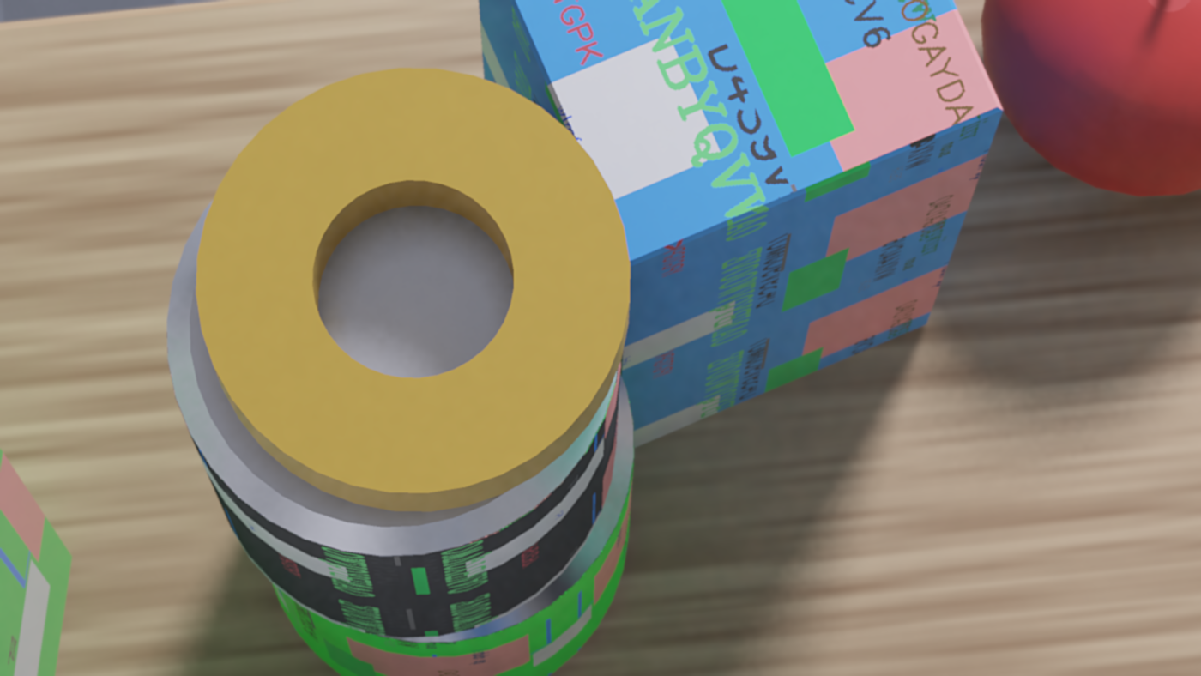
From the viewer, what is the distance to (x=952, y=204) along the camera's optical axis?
3.040ft

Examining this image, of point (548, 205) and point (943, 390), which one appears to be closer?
point (548, 205)

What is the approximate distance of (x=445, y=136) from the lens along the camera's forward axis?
0.809 meters

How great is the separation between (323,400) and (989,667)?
0.270 meters

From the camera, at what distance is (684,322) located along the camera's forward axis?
3.042 feet

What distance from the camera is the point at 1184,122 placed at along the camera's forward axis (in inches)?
39.40

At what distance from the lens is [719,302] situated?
92.2cm

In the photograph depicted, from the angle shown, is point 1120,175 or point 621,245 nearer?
point 621,245

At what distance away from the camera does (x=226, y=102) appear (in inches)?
41.57

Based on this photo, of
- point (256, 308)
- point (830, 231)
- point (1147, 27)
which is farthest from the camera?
point (1147, 27)

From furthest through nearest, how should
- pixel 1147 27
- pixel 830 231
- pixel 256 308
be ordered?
pixel 1147 27
pixel 830 231
pixel 256 308

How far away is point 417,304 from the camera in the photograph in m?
0.824

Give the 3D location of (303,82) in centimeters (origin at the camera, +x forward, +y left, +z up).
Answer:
(105.7, 6.2, 5.3)

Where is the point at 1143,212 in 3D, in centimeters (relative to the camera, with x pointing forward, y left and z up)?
(105.2, -11.2, 2.6)

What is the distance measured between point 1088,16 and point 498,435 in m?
0.241

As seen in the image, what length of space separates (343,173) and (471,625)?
13.3 cm

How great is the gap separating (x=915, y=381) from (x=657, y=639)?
0.075 m

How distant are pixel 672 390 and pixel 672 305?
89 millimetres

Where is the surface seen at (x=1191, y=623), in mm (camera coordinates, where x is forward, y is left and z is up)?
(1036, -120, -58)

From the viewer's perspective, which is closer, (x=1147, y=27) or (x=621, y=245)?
(x=621, y=245)

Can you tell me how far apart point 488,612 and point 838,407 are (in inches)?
6.18

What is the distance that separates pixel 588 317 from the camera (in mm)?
804

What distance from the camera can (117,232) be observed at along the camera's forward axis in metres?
1.050
